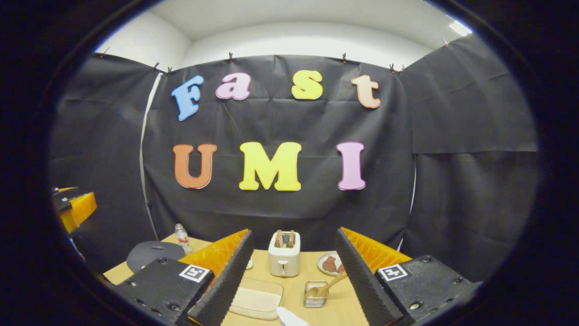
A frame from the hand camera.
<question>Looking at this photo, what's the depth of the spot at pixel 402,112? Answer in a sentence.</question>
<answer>The distance from the camera to the spot at pixel 402,112 is 88.9cm.</answer>
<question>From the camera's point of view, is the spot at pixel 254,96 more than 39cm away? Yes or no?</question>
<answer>yes</answer>
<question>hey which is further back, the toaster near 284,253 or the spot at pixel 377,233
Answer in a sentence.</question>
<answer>Looking at the toaster near 284,253 and the spot at pixel 377,233, the one further back is the spot at pixel 377,233.</answer>
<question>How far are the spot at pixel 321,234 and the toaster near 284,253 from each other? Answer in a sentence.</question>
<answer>The vector from the spot at pixel 321,234 to the toaster near 284,253 has a length of 41.8cm.</answer>
